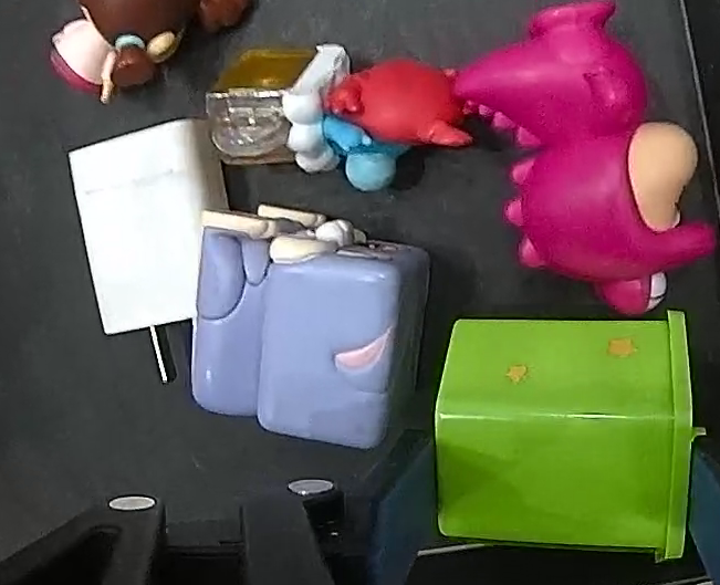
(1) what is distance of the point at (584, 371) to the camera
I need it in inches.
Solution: approximately 5 inches
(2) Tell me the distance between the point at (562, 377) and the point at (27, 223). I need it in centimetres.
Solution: approximately 16 centimetres
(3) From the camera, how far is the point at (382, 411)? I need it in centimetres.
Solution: approximately 16 centimetres
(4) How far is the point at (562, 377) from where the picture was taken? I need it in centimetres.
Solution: approximately 13 centimetres
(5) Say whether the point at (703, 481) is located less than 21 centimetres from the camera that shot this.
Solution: yes
